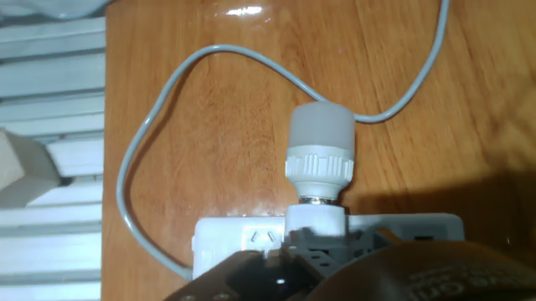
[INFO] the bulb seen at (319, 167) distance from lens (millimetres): 251
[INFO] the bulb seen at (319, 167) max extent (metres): 0.07
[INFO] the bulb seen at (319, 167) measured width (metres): 0.05
